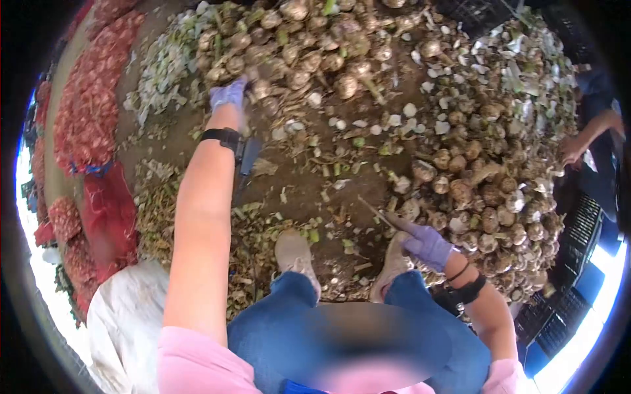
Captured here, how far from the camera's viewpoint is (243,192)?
1.652 ft

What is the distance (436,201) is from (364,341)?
13.73 inches

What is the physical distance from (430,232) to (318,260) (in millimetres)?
325

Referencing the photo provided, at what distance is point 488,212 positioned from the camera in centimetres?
33.0

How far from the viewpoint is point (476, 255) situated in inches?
14.93

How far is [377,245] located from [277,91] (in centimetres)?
46.4

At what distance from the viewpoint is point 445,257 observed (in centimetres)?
29.4

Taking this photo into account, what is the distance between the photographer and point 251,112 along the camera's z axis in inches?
17.61

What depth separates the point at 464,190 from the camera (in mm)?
347

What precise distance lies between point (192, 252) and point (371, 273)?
505mm

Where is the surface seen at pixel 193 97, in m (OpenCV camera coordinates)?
(-0.370, -0.277, 0.431)

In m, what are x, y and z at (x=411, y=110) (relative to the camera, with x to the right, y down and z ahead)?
(0.204, -0.199, 0.409)

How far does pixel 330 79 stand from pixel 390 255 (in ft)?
1.52

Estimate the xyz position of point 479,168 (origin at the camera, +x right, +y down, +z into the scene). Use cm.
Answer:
(35.0, -6.2, 35.3)

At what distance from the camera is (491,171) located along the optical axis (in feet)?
1.00

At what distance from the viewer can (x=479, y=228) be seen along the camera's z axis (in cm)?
35.1

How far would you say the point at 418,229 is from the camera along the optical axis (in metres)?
0.34

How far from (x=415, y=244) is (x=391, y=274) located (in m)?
0.17
